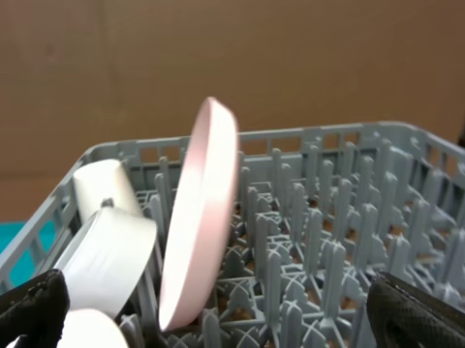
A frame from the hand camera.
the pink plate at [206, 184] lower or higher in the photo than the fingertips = Higher.
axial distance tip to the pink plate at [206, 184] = 3.4 in.
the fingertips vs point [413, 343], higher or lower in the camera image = Higher.
